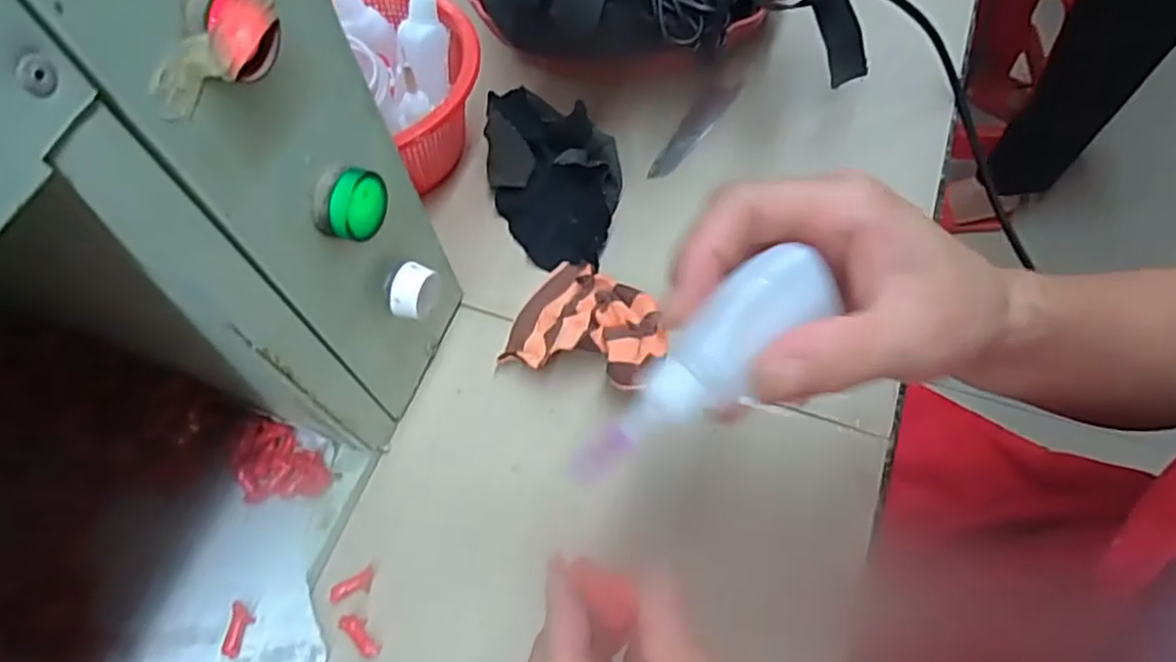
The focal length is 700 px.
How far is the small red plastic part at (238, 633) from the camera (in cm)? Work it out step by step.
Opposite edges: (245, 602), (230, 659)
Physical span ~ 2.7 cm
Apparent span = sqrt((245 - 230)**2 + (659 - 602)**2) = 59 px
Distance = focal length * physical span / apparent span = 700 * 2.7 / 59 = 32.0 cm
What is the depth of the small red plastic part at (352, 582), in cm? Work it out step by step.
Opposite edges: (329, 600), (374, 574)
Physical span ~ 2.5 cm
Apparent span = sqrt((374 - 329)**2 + (600 - 574)**2) = 52 px
Distance = focal length * physical span / apparent span = 700 * 2.5 / 52 = 33.7 cm
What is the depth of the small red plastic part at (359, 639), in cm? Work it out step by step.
Opposite edges: (344, 614), (376, 656)
Physical span ~ 2.4 cm
Apparent span = sqrt((376 - 344)**2 + (656 - 614)**2) = 53 px
Distance = focal length * physical span / apparent span = 700 * 2.4 / 53 = 31.7 cm
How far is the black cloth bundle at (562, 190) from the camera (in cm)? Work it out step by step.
Opposite edges: (539, 96), (540, 269)
Physical span ~ 10.6 cm
Apparent span = sqrt((540 - 539)**2 + (269 - 96)**2) = 173 px
Distance = focal length * physical span / apparent span = 700 * 10.6 / 173 = 42.9 cm
